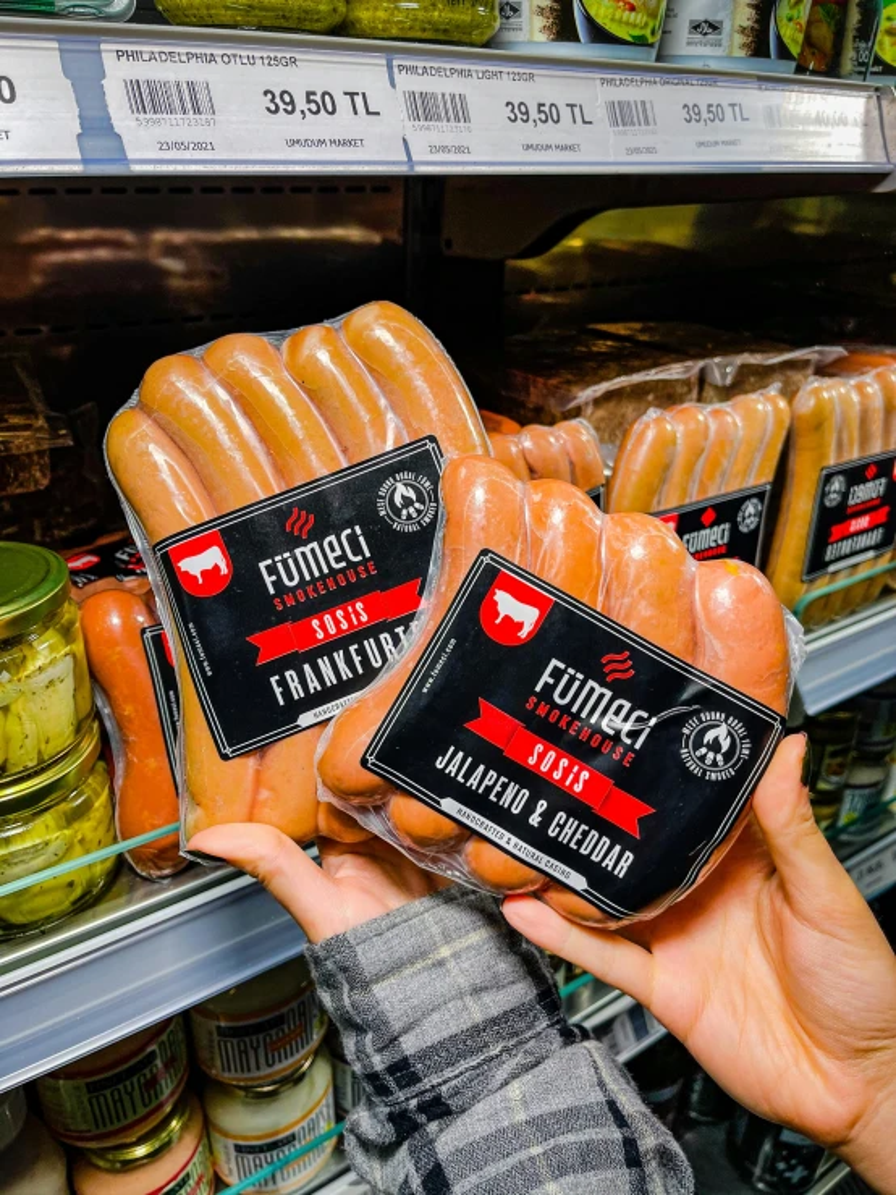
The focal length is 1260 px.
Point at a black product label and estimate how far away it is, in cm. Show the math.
Location: (571, 739)
Endpoints: (419, 662), (733, 820)
Span in pixels = sqrt((733 - 419)**2 + (820 - 662)**2) = 352 px
True span ~ 11.2 cm
Depth = focal length * true span / span in pixels = 1260 * 11.2 / 352 = 40.1 cm
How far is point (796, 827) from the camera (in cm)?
41.9
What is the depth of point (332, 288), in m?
0.685
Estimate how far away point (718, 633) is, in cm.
40.7
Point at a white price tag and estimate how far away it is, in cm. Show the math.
Location: (251, 107)
Endpoints: (105, 97), (397, 120)
Span in pixels = sqrt((397 - 105)**2 + (120 - 97)**2) = 293 px
True span ~ 9.2 cm
Depth = focal length * true span / span in pixels = 1260 * 9.2 / 293 = 39.6 cm
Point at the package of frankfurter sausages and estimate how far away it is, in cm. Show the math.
Location: (285, 540)
Endpoints: (232, 817), (329, 322)
Span in pixels = sqrt((329 - 232)**2 + (817 - 322)**2) = 504 px
True span ~ 17.1 cm
Depth = focal length * true span / span in pixels = 1260 * 17.1 / 504 = 42.8 cm
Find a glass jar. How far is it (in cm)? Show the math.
Location: (117, 1089)
Endpoints: (50, 1127), (185, 1050)
Span in pixels = sqrt((185 - 50)**2 + (1127 - 1050)**2) = 155 px
True span ~ 6.1 cm
Depth = focal length * true span / span in pixels = 1260 * 6.1 / 155 = 49.6 cm
